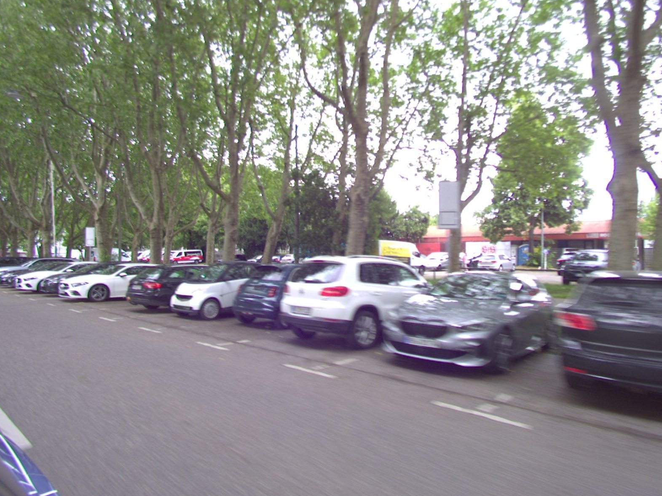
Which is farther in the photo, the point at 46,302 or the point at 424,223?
the point at 424,223

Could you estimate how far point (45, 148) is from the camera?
1237 inches

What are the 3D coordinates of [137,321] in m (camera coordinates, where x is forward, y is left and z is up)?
(10.99, 4.95, -1.82)

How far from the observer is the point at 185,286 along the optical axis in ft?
38.0

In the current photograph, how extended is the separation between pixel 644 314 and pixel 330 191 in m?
20.3

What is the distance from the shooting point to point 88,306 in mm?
14326

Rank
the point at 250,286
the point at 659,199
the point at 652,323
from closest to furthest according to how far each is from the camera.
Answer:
the point at 652,323, the point at 250,286, the point at 659,199

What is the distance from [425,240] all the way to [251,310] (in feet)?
133

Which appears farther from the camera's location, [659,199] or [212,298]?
[659,199]

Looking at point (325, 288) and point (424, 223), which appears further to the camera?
point (424, 223)

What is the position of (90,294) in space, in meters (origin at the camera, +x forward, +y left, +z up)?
(15.38, 8.57, -1.61)

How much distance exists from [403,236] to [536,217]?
48.7ft

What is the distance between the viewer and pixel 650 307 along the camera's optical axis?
13.3 feet

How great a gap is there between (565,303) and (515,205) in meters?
32.2

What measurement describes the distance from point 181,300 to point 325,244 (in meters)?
12.7

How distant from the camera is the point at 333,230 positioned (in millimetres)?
23468

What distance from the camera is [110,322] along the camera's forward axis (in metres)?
10.6

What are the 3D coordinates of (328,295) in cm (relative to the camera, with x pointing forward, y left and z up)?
(723, 5, -79)

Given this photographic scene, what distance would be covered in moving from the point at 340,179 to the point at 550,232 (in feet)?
88.0

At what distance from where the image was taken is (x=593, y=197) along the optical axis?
33.9 meters

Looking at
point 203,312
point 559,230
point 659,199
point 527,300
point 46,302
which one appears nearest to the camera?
point 527,300

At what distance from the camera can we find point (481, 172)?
20.2 metres

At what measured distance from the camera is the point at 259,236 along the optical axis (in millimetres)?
59879
